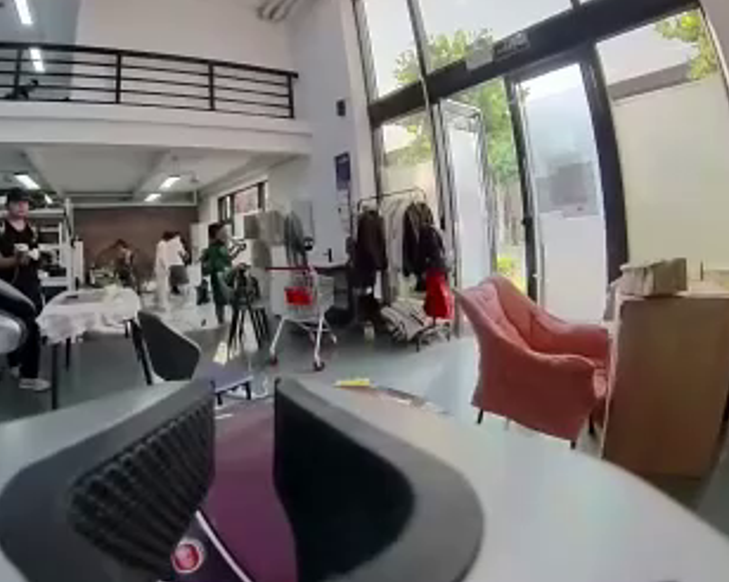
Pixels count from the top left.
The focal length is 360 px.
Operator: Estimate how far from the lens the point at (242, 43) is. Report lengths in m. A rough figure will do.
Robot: 4.1 m
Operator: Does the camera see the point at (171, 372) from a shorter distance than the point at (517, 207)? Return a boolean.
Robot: true
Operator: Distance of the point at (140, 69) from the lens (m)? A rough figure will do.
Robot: 3.3 m
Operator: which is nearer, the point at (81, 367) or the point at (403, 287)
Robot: the point at (81, 367)
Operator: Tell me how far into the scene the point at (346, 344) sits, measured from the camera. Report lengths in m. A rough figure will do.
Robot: 3.8 m
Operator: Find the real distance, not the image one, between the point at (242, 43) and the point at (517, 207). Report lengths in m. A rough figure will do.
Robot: 4.2 m
